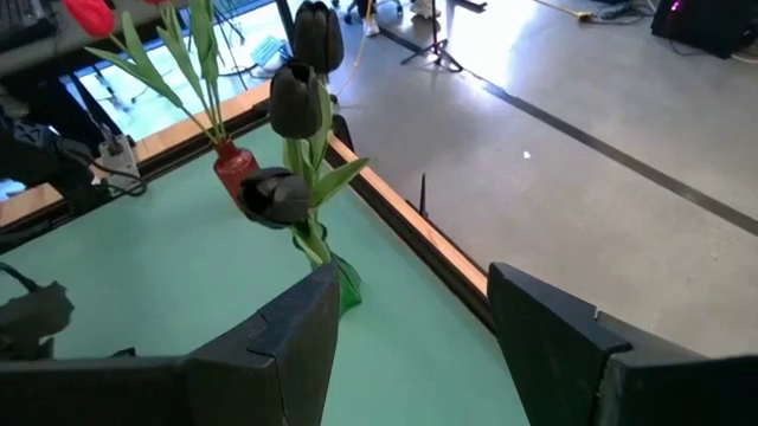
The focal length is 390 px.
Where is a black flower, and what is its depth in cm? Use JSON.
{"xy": [275, 194], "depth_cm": 18.5}
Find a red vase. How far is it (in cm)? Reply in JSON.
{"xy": [235, 163], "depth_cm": 54.1}
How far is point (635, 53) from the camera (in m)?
2.232
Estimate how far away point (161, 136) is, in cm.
76.6
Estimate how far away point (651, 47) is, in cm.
225.2
